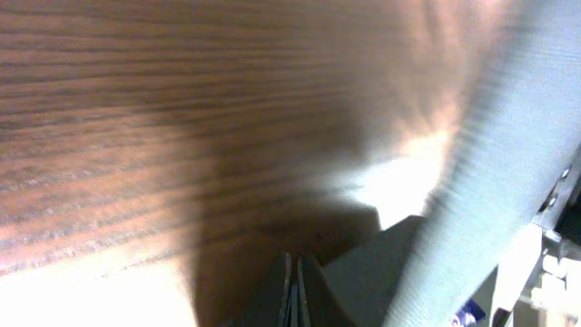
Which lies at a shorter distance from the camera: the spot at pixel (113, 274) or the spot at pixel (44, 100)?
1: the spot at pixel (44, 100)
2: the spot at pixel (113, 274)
1: the spot at pixel (44, 100)
